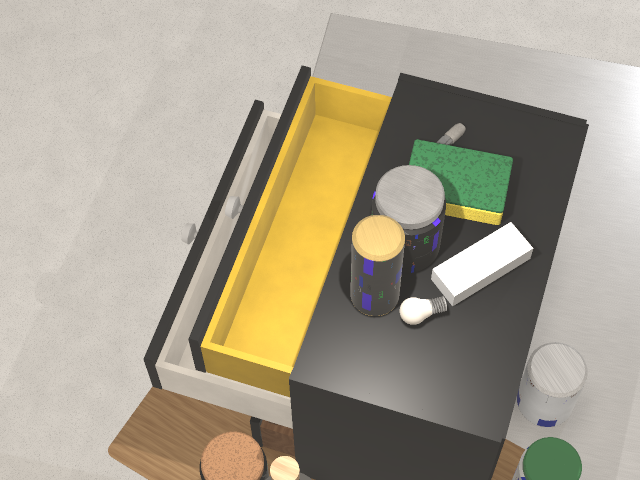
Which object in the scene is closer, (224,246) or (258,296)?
(258,296)

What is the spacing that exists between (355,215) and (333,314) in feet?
0.416

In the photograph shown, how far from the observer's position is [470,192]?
4.483 feet

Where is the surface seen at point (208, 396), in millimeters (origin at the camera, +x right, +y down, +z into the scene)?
(-134, 188, 1476)

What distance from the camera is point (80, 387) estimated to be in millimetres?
2393

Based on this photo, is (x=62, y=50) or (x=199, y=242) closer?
(x=199, y=242)

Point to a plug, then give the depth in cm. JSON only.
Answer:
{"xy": [452, 134], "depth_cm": 142.9}

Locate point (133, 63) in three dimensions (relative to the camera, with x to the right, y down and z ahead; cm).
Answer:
(-42.1, -39.9, 277.6)

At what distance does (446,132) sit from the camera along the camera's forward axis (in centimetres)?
143.3

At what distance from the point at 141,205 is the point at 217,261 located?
1.060 meters

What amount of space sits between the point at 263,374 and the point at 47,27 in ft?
5.579

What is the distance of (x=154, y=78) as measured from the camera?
2.755m

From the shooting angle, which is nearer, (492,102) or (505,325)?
(505,325)

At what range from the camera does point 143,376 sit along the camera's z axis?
7.883 ft

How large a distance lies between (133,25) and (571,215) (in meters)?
1.414

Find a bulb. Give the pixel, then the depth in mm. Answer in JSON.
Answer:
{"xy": [421, 309], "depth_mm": 1304}

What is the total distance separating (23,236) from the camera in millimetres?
2559

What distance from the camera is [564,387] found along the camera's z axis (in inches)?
59.15

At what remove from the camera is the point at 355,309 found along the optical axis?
1334 mm
